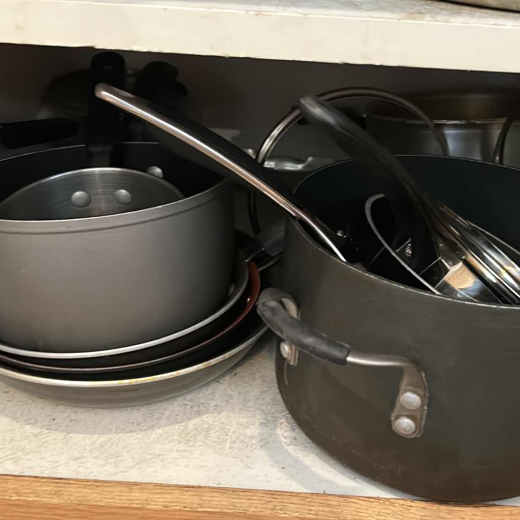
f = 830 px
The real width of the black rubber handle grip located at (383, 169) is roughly 0.03 metres.
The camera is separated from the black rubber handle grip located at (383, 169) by 0.52 metres.
